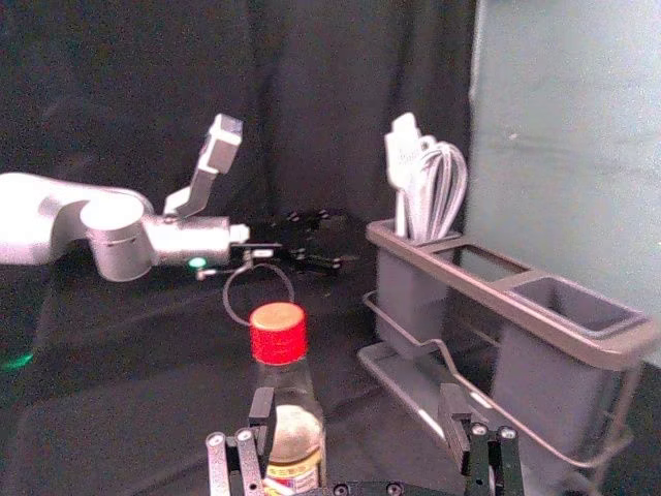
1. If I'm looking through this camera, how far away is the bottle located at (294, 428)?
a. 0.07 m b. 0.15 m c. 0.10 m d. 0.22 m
d.
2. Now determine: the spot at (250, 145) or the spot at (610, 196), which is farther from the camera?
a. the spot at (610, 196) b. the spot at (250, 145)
b.
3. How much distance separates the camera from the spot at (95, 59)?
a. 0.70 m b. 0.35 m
a.
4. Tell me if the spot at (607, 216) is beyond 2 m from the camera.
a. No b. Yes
a.
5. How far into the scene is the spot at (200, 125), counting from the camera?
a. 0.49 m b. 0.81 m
b.
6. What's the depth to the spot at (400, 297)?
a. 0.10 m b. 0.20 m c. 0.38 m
c.
